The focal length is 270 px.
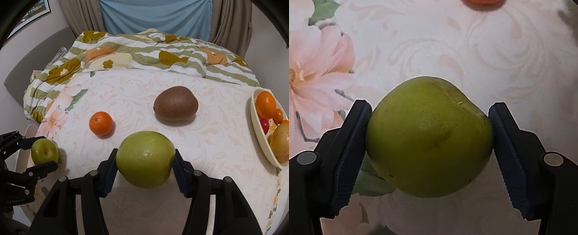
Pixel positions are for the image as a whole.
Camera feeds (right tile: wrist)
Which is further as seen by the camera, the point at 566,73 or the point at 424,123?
the point at 566,73

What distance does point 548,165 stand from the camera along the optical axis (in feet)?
0.261

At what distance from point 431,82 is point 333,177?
2.12 inches

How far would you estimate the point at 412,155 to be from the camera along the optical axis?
9.7 cm

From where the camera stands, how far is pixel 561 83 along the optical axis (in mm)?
162

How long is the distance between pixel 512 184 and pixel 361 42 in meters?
0.127

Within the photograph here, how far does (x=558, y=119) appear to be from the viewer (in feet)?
0.519

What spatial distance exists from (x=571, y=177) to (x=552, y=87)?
0.333 feet

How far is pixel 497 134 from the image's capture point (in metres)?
0.107

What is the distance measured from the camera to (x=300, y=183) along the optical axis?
0.071 m

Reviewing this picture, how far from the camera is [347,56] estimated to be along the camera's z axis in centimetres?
16.2

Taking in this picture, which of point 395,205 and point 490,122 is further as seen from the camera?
point 395,205

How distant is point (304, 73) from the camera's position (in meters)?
0.159

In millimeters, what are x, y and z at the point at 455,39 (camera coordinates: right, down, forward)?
(14, -49, 166)

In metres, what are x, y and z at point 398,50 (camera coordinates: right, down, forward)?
(-0.022, -0.041, 0.164)

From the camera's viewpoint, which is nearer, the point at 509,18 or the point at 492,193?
the point at 492,193

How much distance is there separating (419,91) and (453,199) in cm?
7.6
